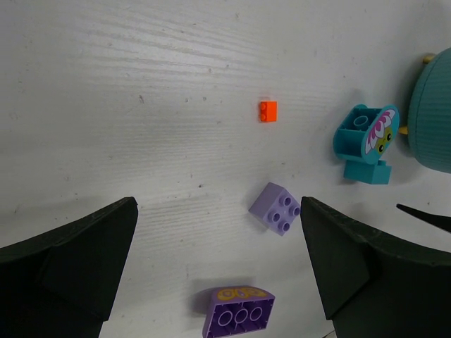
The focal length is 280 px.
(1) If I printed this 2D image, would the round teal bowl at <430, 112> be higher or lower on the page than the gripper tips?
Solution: Higher
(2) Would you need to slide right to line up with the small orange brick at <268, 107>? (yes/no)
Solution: Yes
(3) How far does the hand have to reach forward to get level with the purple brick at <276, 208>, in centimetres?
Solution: ~3.7 cm
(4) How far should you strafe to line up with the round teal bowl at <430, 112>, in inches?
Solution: Right: 8.5 in
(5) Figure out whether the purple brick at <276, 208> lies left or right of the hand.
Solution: Right
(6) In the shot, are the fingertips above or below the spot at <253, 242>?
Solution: Above
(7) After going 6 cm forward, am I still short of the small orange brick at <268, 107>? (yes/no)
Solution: Yes
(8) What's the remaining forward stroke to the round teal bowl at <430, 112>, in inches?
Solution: ~5.7 in
